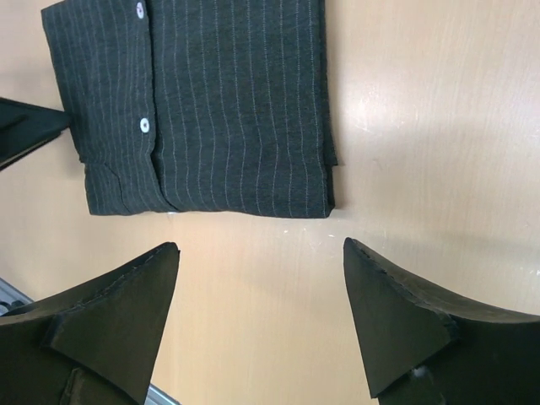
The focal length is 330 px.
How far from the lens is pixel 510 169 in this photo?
0.173 meters

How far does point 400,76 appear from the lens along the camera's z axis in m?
0.194

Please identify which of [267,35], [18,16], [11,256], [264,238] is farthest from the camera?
[11,256]

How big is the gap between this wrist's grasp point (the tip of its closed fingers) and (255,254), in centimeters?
12.6

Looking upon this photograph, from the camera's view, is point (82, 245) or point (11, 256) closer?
point (82, 245)

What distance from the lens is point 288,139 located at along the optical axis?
8.79 inches

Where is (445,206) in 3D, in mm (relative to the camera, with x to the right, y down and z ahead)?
(101, 1, 192)

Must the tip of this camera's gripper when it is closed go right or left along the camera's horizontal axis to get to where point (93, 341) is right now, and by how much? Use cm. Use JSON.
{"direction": "left", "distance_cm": 3.8}

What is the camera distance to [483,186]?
0.593ft

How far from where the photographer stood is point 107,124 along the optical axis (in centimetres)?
30.1

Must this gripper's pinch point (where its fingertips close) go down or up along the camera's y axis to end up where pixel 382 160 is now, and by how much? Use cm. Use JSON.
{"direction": "up", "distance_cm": 4.7}

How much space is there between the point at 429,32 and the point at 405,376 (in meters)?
0.179

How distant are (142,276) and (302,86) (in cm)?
15.6

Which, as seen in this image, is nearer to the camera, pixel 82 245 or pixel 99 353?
pixel 99 353

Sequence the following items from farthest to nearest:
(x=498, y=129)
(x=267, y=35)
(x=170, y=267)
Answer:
(x=267, y=35), (x=498, y=129), (x=170, y=267)

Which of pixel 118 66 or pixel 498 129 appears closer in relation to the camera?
pixel 498 129

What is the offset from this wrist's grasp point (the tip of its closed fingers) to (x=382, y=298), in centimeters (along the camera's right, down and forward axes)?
(3.8, 0.8, -5.1)

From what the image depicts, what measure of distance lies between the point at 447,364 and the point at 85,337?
77 mm

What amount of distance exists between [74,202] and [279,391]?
12.92 inches

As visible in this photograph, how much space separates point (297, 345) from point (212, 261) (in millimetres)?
102

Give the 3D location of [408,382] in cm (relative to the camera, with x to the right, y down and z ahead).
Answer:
(3.3, 4.3, 8.0)

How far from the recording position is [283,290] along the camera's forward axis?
0.264 meters

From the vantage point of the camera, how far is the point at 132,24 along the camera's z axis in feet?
0.874

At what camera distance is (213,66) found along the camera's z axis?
0.767 ft

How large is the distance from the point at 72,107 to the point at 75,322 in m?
0.330

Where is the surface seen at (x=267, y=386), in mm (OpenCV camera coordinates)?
(-3, 158, 289)

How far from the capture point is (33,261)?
505mm
